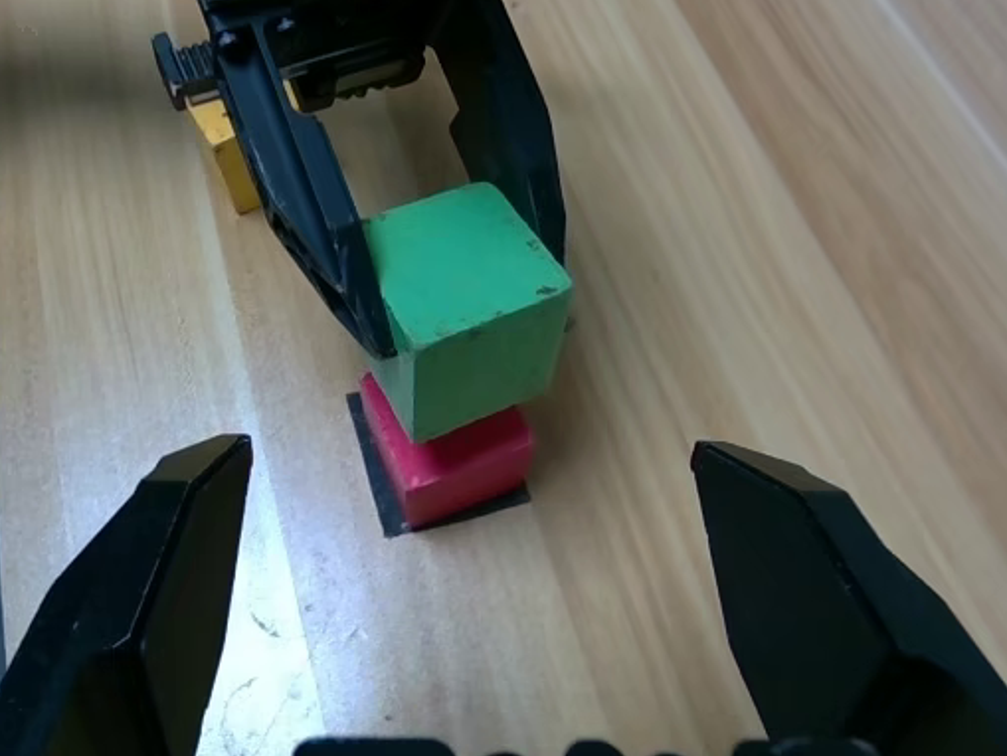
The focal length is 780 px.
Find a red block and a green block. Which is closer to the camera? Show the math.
Red block: pixel (471, 466), depth ≈ 22.8 cm
Green block: pixel (477, 293), depth ≈ 17.6 cm
Depths: 17.6 < 22.8
Closer: green block
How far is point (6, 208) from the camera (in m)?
0.316
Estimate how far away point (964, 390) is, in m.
0.273
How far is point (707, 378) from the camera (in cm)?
28.0
